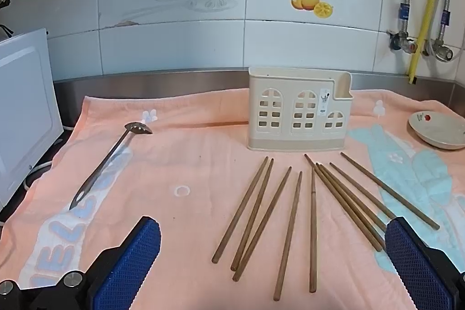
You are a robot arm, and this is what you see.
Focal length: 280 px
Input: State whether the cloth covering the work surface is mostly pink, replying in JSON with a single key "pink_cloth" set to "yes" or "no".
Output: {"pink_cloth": "yes"}
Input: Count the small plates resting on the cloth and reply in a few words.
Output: One plate
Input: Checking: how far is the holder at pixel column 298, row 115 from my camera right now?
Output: Approx. 49.5 cm
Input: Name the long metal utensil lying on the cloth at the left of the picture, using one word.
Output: Ladle
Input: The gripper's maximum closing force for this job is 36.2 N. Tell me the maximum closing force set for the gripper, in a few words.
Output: 36.2 N
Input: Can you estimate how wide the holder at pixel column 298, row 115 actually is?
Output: Approx. 18.8 cm
